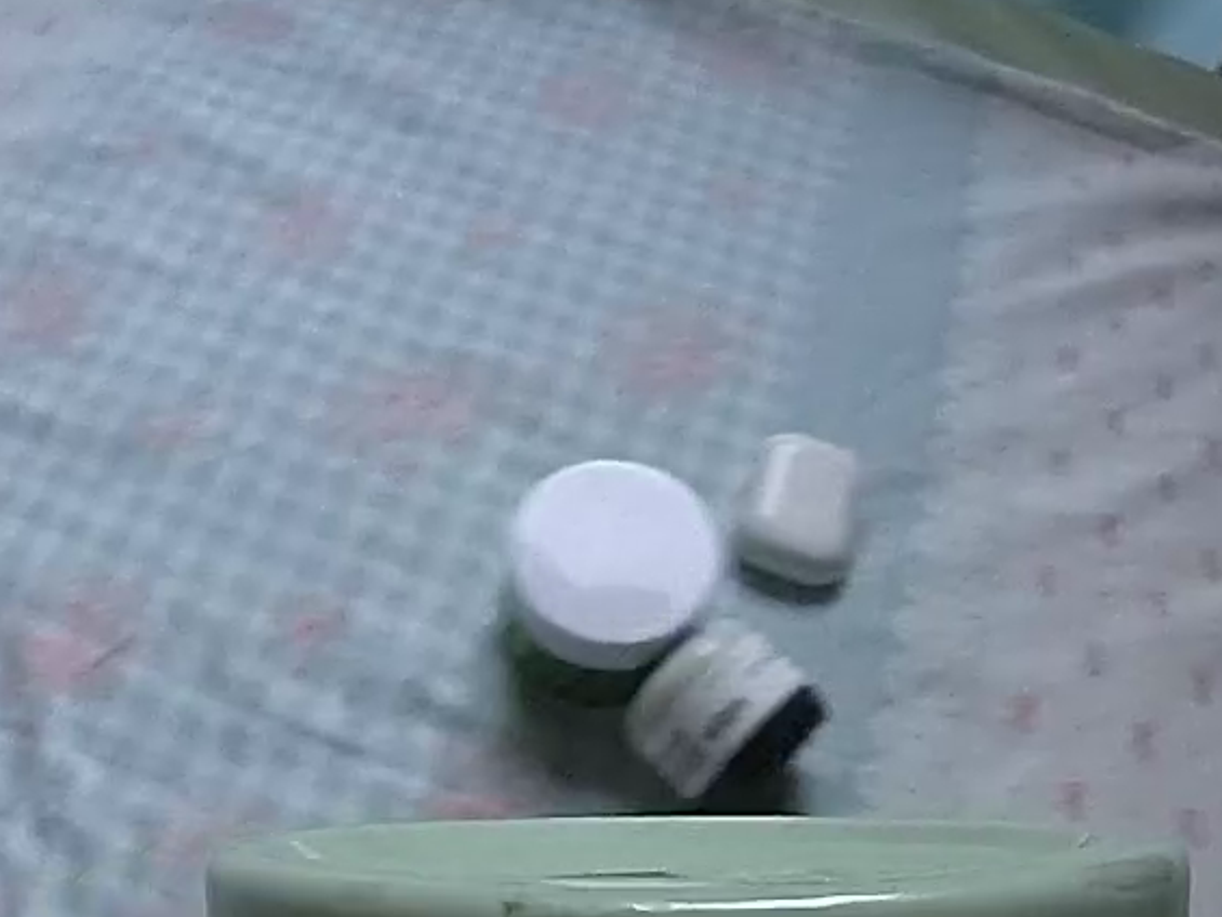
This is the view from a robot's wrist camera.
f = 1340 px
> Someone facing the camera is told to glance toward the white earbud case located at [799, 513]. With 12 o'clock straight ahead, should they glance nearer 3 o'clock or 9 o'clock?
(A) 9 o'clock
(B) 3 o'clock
(A) 9 o'clock
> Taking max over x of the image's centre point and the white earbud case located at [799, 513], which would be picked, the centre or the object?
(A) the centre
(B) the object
(B) the object
